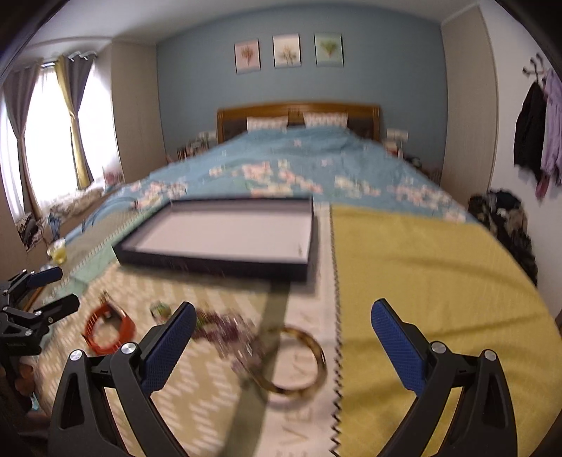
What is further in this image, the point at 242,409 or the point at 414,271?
the point at 414,271

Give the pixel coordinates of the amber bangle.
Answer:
(293,362)

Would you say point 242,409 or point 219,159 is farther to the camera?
point 219,159

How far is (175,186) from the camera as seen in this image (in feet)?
3.196

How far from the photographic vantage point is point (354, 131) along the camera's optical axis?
1.892 m

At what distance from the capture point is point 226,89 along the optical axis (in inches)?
78.36

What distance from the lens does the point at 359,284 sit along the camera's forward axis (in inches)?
8.89

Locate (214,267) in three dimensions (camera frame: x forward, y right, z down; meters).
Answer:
(0.241, -0.078, 0.028)

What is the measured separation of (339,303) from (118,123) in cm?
279.1

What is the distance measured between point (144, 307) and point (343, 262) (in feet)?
0.813

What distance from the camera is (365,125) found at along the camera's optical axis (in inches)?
72.68

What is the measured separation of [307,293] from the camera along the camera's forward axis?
0.222m

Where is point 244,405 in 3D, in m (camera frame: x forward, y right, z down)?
(0.124, -0.027, 0.118)

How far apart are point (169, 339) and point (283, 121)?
226.5 centimetres

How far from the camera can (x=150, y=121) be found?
2.114m

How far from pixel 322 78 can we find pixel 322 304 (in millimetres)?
2403

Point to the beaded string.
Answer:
(224, 324)

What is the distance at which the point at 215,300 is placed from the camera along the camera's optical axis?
0.715 feet

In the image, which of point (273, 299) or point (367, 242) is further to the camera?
point (367, 242)
